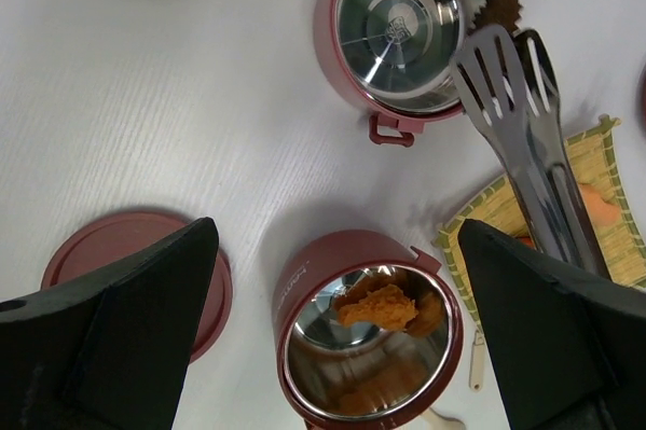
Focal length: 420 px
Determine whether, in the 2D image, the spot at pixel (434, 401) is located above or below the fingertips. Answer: below
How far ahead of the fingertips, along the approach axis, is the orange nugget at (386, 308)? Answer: around 2.7 in
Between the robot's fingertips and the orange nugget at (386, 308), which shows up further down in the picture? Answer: the orange nugget at (386, 308)
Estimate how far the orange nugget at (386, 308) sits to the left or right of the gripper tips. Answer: 1.4 in right
